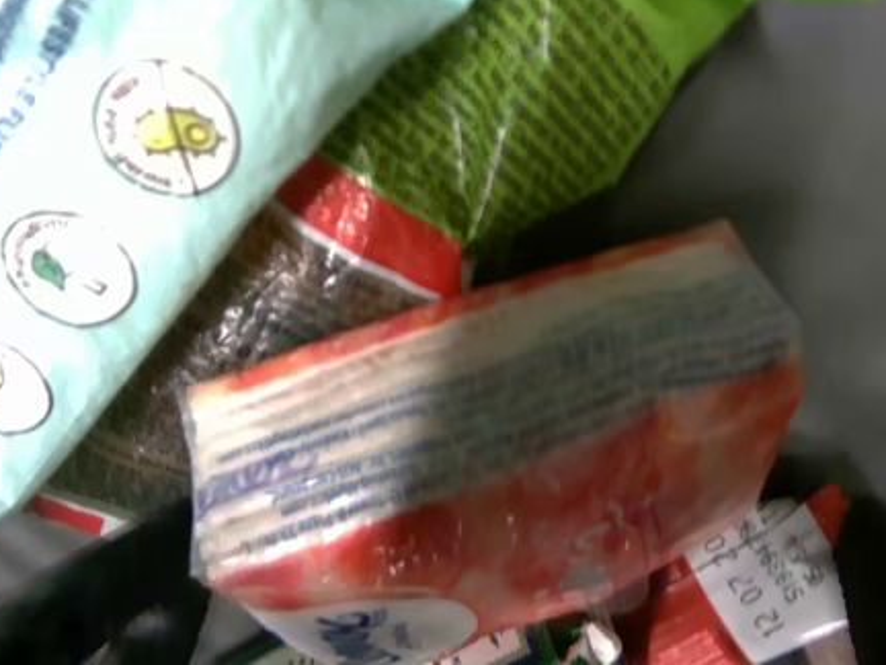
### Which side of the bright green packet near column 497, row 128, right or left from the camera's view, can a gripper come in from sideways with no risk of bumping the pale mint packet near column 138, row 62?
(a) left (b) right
(b) right

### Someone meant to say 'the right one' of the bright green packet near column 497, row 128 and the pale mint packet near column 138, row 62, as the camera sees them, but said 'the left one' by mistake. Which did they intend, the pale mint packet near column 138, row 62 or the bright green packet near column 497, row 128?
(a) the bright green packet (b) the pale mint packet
(a) the bright green packet

